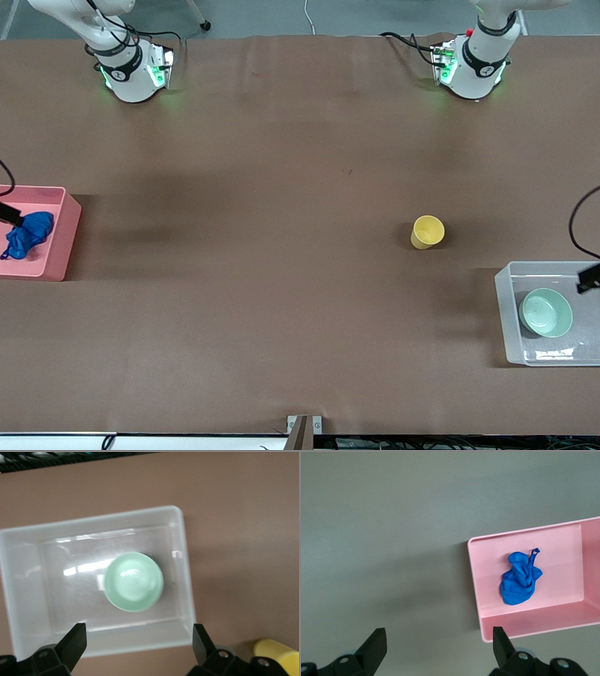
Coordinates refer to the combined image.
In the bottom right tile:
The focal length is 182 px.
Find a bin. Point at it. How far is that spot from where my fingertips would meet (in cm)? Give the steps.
Where the fingertips would meet: at (439, 630), depth ≈ 16.4 cm
Bin: at (562, 541), depth ≈ 47.0 cm
Forward = object depth - fingertip depth = 47.0 - 16.4 = 30.6 cm
Right of the fingertips ≈ 30.2 cm
Down from the fingertips ≈ -12.2 cm
Distance = sqrt(forward^2 + right^2 + down^2) = sqrt(30.6^2 + 30.2^2 + (-12.2)^2) = 44.7 cm
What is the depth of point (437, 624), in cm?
50.3
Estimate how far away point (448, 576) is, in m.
0.48
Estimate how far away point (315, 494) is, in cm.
43.7
